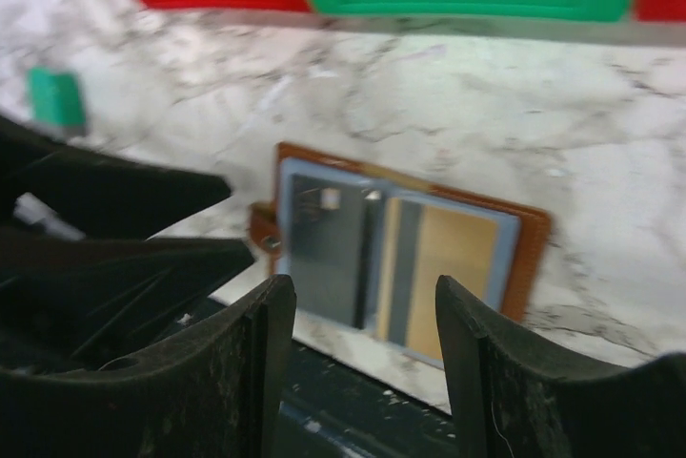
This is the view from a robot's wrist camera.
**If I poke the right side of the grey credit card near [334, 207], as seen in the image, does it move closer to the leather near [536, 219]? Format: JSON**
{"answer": "no"}

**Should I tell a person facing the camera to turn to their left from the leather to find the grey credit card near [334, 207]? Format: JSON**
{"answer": "no"}

